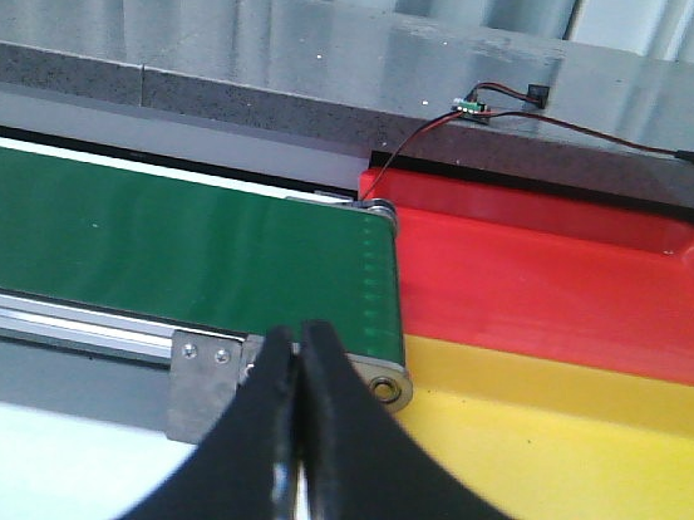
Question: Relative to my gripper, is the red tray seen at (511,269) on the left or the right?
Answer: Right, as far as I can tell.

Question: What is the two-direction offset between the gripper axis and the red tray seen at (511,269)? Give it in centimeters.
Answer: The gripper should go 18 cm right and 16 cm down.

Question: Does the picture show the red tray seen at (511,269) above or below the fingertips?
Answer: The red tray seen at (511,269) appears above the fingertips in the picture.

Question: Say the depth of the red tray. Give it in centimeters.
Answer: I'd estimate 52 cm.

